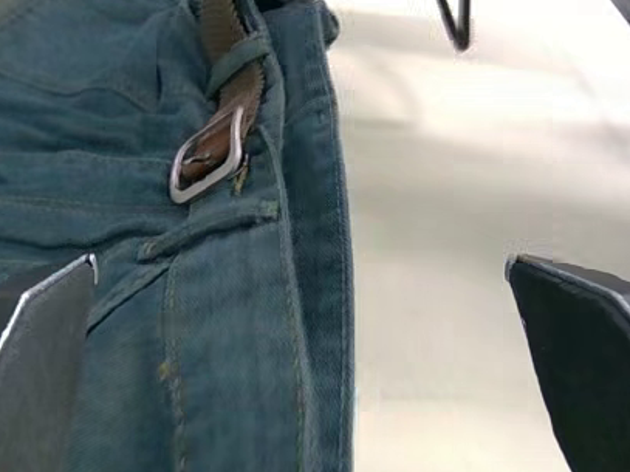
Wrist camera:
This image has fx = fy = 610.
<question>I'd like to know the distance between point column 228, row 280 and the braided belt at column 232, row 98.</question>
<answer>About 11.9 cm</answer>
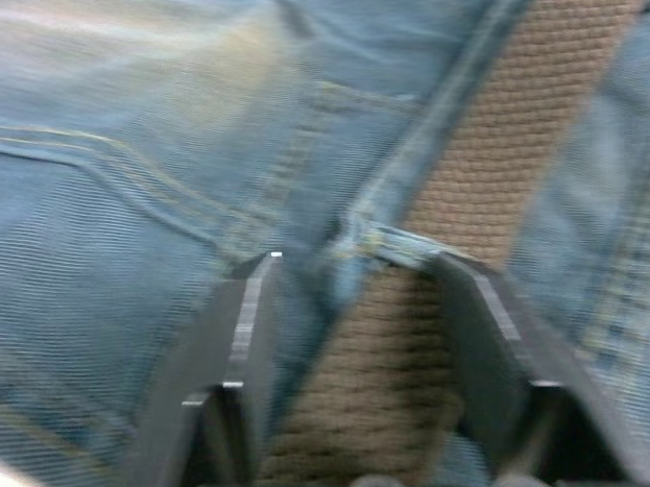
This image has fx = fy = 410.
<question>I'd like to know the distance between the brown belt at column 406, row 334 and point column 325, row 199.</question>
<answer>About 5.2 cm</answer>
